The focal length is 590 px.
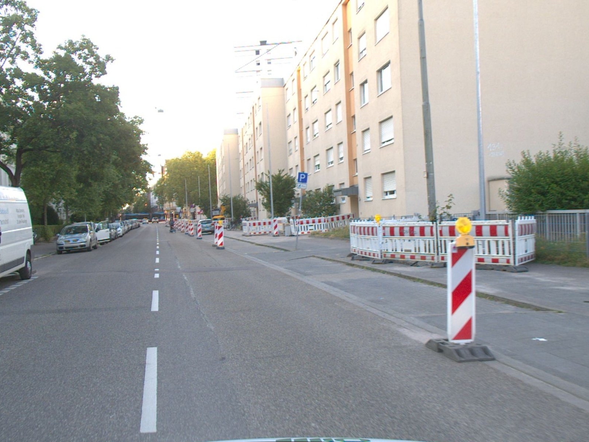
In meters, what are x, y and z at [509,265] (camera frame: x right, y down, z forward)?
(4.88, 0.96, 13.54)

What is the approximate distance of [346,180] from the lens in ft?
136

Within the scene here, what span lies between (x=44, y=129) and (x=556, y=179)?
31.2m

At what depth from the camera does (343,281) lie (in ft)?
45.4

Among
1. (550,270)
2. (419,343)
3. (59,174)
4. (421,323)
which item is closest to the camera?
(419,343)

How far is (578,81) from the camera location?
1230 inches

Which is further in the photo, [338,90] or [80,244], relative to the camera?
[338,90]

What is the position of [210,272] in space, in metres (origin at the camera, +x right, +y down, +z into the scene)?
(-2.47, 1.44, 17.56)

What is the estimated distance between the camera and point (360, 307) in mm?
10200

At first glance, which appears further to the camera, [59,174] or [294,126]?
[294,126]

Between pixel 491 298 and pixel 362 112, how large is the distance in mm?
27720

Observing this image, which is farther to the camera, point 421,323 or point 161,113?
point 161,113

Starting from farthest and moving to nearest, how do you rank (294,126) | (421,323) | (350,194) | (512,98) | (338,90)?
(294,126) > (338,90) > (350,194) > (512,98) > (421,323)

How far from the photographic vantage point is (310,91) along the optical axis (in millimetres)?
52506

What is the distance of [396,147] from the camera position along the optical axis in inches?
1216

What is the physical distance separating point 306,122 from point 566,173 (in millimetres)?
39418

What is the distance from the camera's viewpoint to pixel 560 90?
31.1m

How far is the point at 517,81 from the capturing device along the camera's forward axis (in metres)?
30.7

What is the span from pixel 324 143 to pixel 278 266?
98.6ft

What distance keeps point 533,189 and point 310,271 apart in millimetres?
6897

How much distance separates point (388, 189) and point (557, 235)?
647 inches

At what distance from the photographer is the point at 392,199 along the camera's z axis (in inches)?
1257

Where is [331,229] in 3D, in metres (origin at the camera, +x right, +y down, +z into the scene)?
(2.44, 0.54, 39.68)
